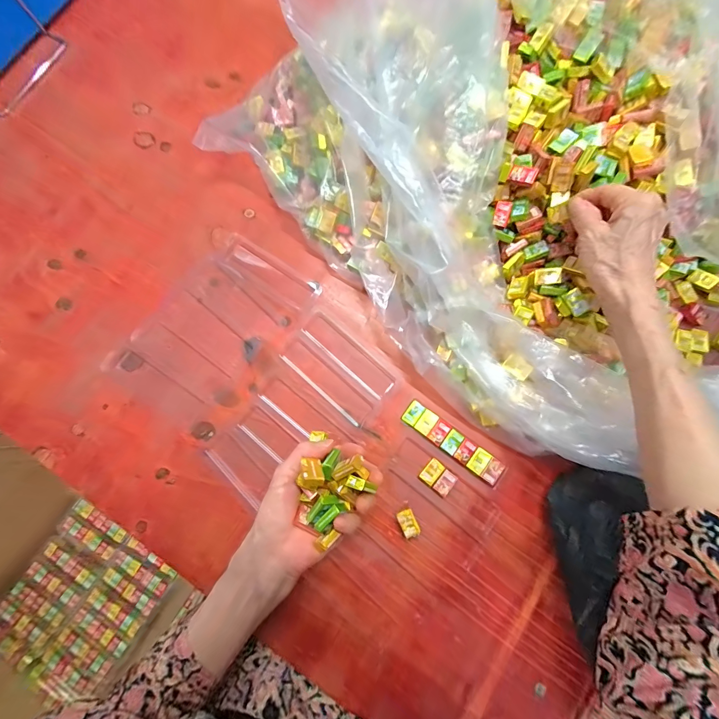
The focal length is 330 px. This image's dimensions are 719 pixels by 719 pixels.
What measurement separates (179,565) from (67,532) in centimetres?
52.5

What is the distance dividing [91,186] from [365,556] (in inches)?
22.78

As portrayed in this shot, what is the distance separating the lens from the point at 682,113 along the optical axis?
13.15 inches

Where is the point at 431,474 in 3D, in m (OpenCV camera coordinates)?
(0.076, 0.122, 0.353)

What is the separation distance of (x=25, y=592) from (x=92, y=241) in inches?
27.60

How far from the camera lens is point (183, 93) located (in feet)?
1.585

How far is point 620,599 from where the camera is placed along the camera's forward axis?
0.232 meters

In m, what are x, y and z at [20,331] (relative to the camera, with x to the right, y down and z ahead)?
(-0.407, -0.034, 0.399)

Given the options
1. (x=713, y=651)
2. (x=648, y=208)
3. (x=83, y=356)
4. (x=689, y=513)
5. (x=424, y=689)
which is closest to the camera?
(x=713, y=651)

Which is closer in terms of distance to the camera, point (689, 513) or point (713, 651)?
point (713, 651)

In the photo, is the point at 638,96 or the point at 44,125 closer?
the point at 638,96

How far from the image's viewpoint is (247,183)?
43.7cm

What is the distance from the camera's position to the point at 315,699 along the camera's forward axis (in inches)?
12.39

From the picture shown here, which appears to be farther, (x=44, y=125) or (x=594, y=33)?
(x=44, y=125)

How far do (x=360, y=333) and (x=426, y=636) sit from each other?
32.1 cm

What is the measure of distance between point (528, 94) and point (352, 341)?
1.059 feet

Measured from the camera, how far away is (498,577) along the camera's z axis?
0.341 meters

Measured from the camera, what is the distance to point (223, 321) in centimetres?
39.9

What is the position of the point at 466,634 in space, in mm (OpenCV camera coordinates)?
(106, 273, 330)

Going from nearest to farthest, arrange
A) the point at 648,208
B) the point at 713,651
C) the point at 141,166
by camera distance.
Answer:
the point at 713,651, the point at 648,208, the point at 141,166

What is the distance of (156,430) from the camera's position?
1.238 ft

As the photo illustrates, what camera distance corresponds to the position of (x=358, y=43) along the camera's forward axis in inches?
14.62

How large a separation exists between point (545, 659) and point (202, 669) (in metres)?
0.316
